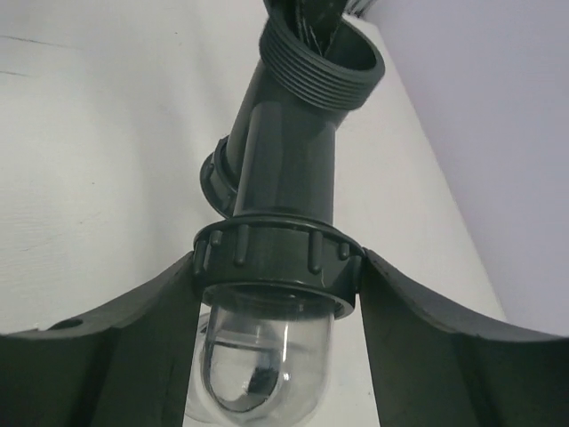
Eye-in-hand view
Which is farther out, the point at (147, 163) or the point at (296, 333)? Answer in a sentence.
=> The point at (147, 163) is the more distant one.
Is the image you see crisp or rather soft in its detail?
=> It is rather soft, with little fine detail.
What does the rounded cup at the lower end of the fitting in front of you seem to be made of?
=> It seems to be made of clear plastic.
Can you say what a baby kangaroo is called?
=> A joey
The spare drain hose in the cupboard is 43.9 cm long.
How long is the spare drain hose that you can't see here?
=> The spare drain hose is 43.9 cm long.
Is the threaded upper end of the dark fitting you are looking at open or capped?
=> Open
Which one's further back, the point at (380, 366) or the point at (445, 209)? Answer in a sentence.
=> The farther one is the point at (445, 209).
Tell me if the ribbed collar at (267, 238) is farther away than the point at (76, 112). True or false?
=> false
